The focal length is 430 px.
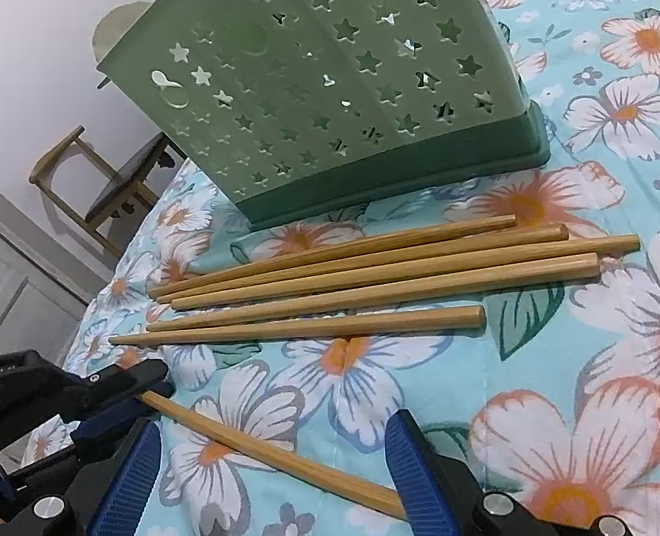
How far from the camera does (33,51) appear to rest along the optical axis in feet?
4.55

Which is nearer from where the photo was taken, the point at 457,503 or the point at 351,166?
the point at 457,503

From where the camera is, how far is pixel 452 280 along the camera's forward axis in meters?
0.14

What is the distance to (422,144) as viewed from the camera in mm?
181

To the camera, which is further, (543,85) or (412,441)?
(543,85)

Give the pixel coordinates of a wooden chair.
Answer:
(109, 181)

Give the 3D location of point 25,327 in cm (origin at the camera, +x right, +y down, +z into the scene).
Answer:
(-127.4, 22.1, 144.1)

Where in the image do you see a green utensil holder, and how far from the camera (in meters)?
(330, 69), 0.166 meters

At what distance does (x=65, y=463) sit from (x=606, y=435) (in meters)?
0.24

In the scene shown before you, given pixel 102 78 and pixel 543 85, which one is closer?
pixel 543 85

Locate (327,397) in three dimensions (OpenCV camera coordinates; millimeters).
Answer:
(0, 43, 136)

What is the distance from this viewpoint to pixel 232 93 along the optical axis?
18.8 cm

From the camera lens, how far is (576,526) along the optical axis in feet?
0.23

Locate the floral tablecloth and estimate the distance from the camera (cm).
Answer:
(617, 415), 8.3 cm

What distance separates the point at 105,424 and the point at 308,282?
124 mm

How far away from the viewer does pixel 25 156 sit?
133.0cm

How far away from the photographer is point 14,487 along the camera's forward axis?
149 millimetres

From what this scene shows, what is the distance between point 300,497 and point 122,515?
0.187 ft

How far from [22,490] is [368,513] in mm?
180

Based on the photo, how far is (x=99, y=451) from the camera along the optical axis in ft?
0.59
